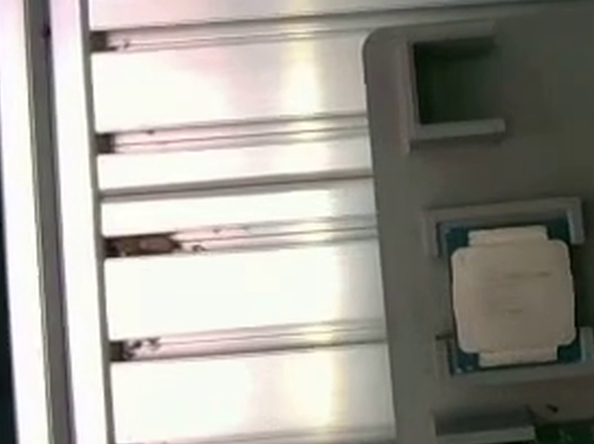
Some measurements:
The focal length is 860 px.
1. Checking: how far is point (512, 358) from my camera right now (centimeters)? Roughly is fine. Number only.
30
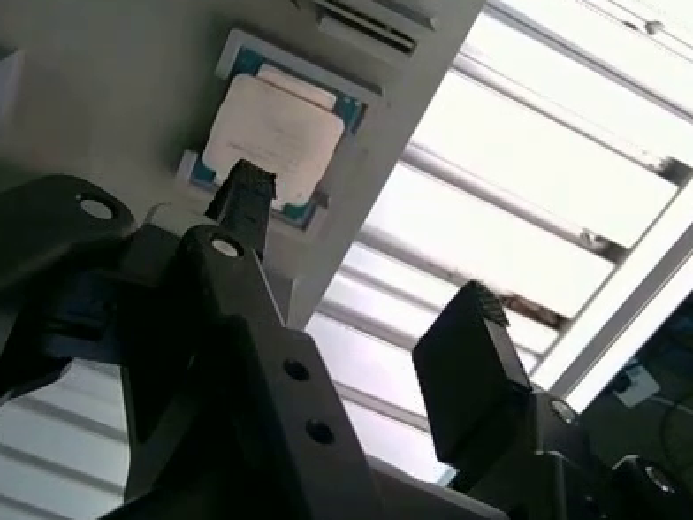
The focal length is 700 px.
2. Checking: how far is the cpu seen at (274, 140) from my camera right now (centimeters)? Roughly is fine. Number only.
25
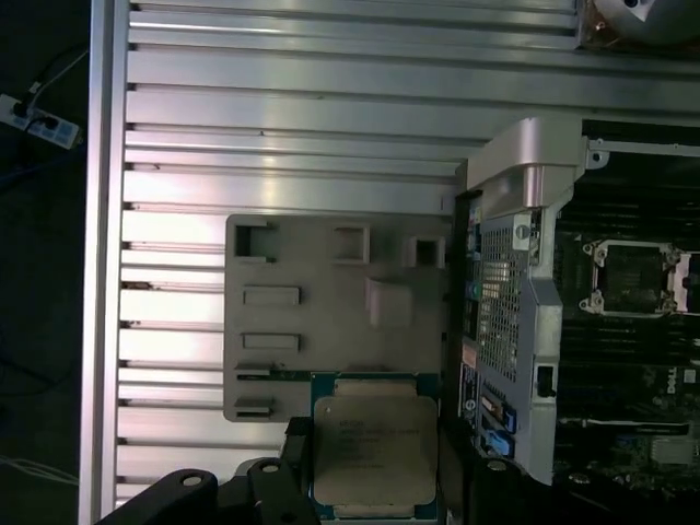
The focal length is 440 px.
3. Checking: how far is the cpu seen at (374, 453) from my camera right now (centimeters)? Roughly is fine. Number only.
15
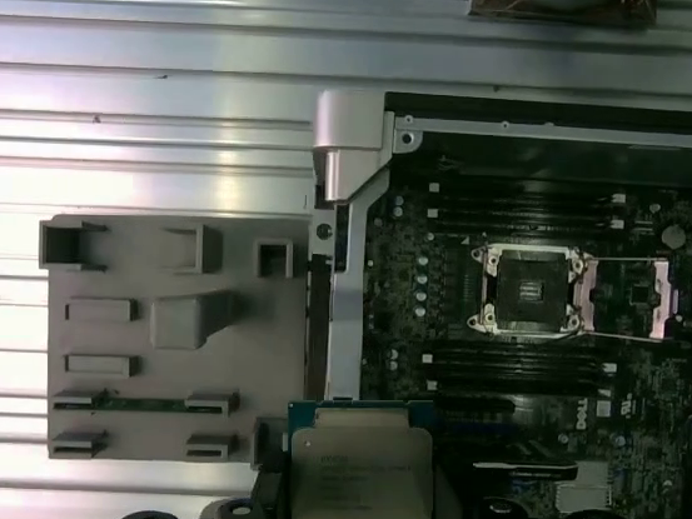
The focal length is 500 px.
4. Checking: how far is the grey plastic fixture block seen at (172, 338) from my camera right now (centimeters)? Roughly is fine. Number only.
28
